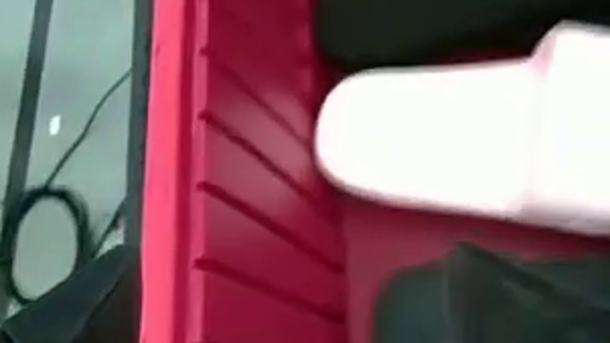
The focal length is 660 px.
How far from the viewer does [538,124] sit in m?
0.326

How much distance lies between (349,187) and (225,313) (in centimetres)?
16.1

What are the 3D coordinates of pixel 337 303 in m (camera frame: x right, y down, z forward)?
(0.018, 0.076, 0.386)

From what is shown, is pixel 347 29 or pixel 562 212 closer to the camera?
pixel 562 212

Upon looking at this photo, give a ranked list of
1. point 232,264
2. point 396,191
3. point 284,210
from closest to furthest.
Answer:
point 232,264 < point 284,210 < point 396,191

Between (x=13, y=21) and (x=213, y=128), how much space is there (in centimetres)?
177.3

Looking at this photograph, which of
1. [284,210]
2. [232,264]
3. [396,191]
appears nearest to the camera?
[232,264]

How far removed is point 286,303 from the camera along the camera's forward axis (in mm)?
317

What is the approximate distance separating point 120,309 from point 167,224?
15.5 centimetres

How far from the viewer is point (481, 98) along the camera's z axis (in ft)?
1.160

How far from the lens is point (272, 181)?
0.325 meters

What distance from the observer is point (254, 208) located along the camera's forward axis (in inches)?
11.67

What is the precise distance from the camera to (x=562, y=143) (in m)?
0.318

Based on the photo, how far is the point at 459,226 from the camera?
15.60 inches

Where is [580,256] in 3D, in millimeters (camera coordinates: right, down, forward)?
(137, 42, 346)

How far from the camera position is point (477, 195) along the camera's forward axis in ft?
1.190

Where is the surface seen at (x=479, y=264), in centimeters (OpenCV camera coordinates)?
(2.4, 1.3, 9.7)

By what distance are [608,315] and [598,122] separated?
0.257m

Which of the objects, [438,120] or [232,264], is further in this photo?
[438,120]

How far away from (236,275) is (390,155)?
14.0 centimetres

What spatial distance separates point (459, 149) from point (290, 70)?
101 mm

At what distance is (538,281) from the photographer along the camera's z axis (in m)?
0.093
